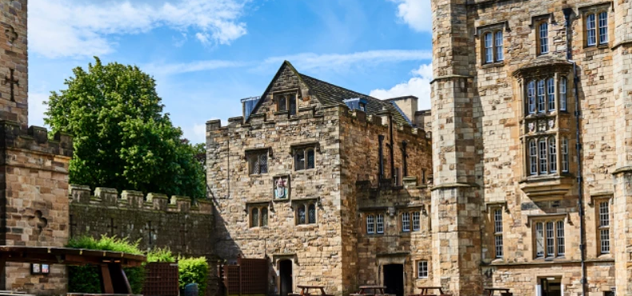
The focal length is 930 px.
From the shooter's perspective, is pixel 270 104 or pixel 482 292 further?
pixel 270 104

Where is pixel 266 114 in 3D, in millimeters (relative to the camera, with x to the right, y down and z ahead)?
(-2252, -1541, 43147)

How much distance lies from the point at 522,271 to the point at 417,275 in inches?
282

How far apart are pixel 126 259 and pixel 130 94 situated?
3685 cm

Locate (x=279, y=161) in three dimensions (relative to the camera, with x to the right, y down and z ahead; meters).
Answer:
(-1.60, 0.59, 42.36)

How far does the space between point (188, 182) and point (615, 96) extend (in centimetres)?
2503

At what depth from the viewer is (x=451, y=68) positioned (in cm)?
3374

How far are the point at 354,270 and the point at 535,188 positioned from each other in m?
11.1

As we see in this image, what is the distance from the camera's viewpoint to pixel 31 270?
27184 millimetres

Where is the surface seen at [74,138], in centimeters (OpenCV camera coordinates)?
(-1155, -46, 4592)

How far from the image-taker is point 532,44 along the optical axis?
3257 centimetres

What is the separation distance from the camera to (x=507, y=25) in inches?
1303

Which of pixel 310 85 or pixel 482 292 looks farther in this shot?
pixel 310 85

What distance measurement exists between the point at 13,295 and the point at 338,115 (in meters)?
30.8

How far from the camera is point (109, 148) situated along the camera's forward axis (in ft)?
151

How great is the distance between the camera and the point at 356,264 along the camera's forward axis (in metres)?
40.5

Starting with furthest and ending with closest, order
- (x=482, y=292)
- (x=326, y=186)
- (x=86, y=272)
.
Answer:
(x=326, y=186), (x=482, y=292), (x=86, y=272)

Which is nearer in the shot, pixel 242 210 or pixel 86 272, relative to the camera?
pixel 86 272

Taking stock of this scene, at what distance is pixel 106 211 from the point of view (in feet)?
122

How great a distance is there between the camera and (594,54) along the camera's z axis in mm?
31214

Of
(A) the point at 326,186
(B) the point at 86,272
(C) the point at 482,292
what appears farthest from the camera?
(A) the point at 326,186

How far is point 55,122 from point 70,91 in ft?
5.55

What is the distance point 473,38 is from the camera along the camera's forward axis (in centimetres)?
3393
